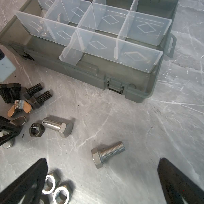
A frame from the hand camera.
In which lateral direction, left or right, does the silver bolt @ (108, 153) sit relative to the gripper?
right
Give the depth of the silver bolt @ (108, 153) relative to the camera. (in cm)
17.1
